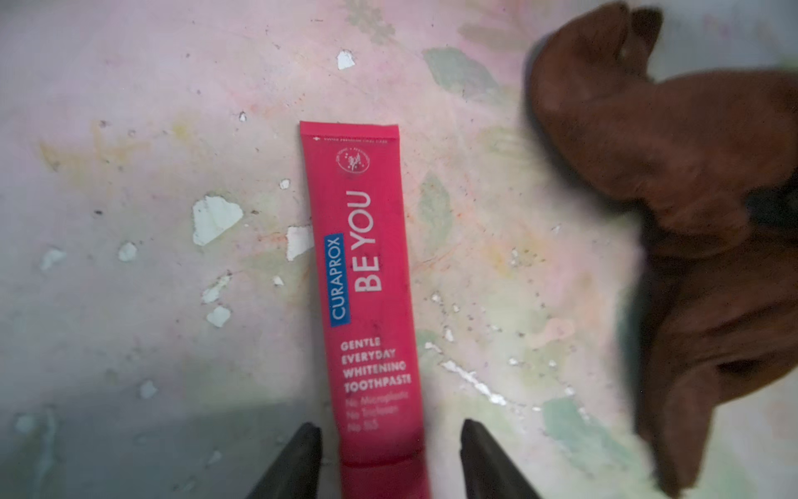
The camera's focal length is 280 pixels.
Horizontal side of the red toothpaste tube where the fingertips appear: right
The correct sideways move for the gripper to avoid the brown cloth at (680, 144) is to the left.
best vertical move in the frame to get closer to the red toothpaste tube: up
